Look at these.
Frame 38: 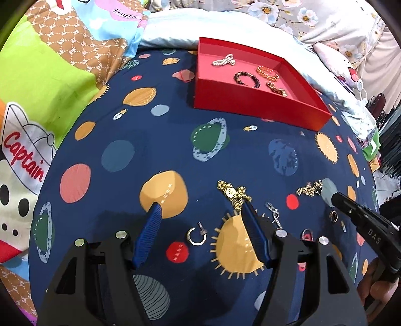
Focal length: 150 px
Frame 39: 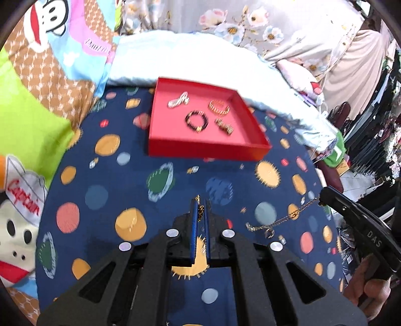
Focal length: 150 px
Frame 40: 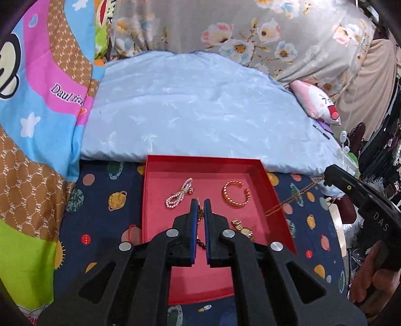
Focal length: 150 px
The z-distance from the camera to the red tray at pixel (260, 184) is 31.8 centimetres.
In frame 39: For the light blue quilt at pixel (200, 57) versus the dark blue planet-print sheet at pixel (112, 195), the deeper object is the light blue quilt.
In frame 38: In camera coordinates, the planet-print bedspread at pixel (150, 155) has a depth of 15.9 centimetres.
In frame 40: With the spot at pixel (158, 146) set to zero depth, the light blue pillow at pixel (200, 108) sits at 13.0 centimetres.
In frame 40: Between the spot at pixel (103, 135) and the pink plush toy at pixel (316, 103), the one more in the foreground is the spot at pixel (103, 135).
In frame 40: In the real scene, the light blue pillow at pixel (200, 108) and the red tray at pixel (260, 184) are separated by 26.6 centimetres, point to point.
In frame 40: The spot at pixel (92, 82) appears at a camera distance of 35.4 centimetres.
